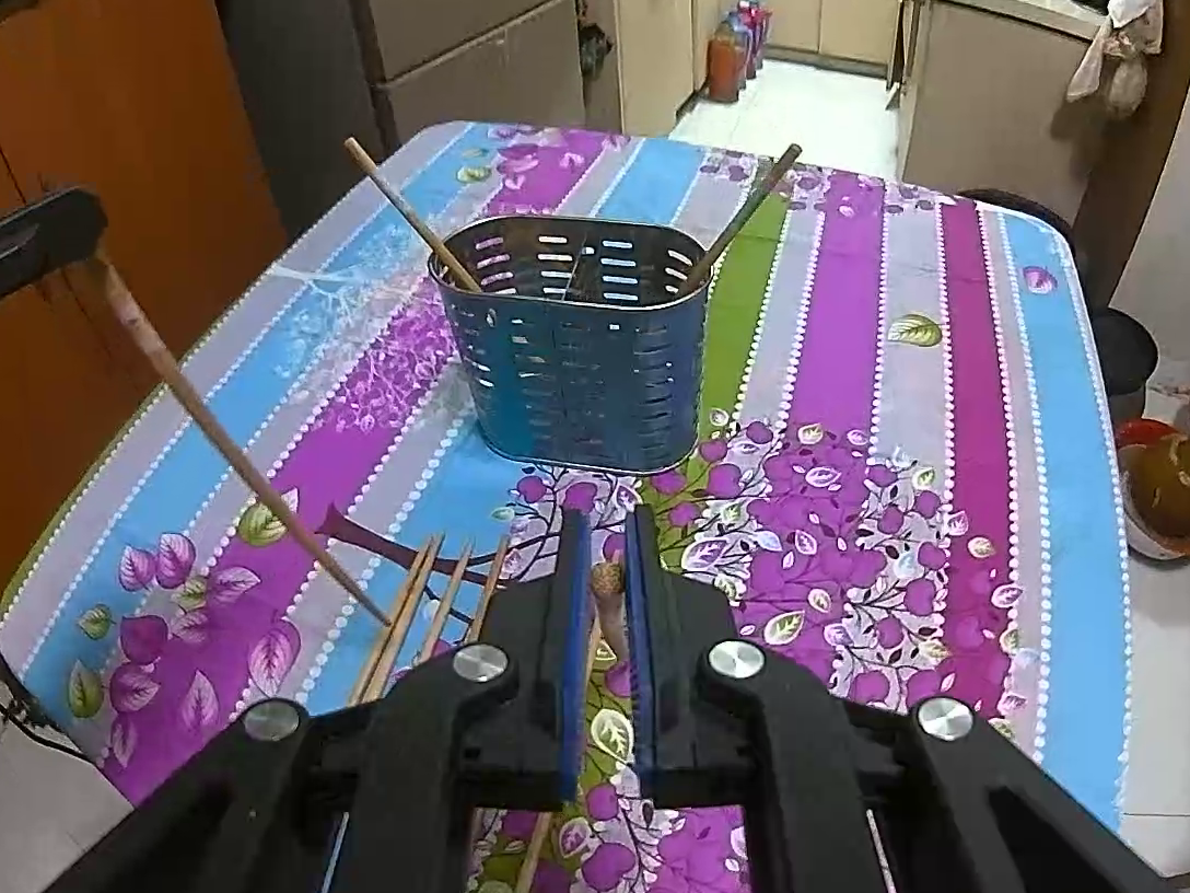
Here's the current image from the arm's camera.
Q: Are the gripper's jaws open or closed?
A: Nearly closed, with a narrow gap
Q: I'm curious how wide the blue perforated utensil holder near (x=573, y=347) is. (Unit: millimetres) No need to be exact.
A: 140 mm
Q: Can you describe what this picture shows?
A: A black gripper reaches over a table with a colorful striped floral cloth, where wooden chopsticks lie near a slotted holder with more sticks in it, and a kitchen is visible behind.
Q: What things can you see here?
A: Gripper, chopsticks, slotted metal holder, patterned tablecloth, cabinets, bottles
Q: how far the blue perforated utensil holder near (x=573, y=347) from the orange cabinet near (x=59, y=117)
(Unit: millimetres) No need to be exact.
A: 840 mm
